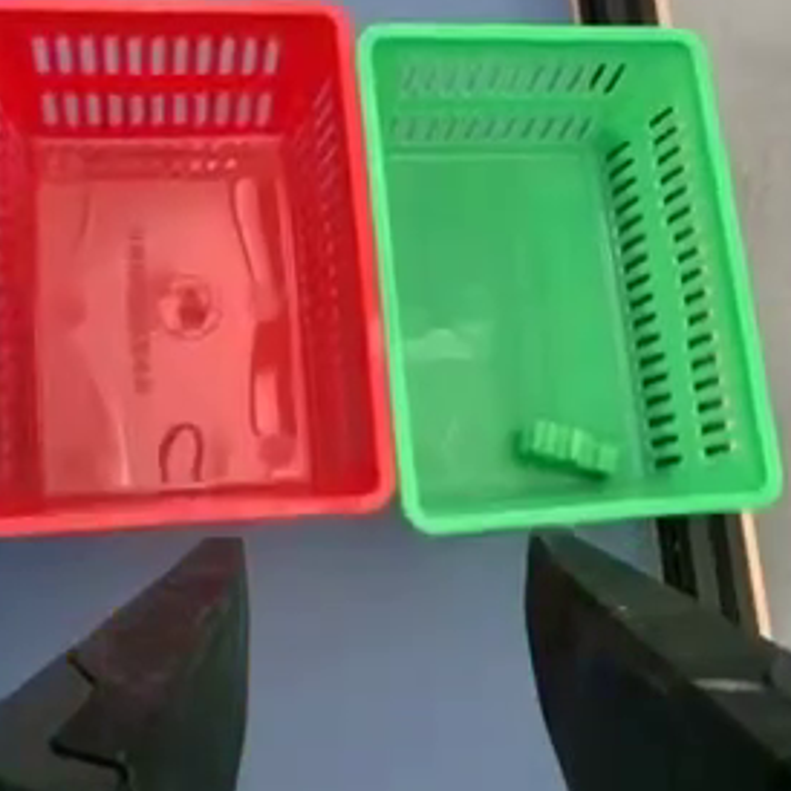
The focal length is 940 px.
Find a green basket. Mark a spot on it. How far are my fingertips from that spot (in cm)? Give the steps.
Where the fingertips would meet: pixel (382, 593), depth ≈ 10.9 cm
Green basket: pixel (581, 405), depth ≈ 32.3 cm
Forward = object depth - fingertip depth = 32.3 - 10.9 = 21.4 cm
Right of the fingertips ≈ 8.9 cm
Down from the fingertips ≈ -2.8 cm
Total distance = √(forward² + right² + down²) = √(21.4² + 8.9² + (-2.8)²) = 23.3 cm
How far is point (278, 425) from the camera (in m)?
0.31
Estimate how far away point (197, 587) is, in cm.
9.0
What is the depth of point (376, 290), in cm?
26.5
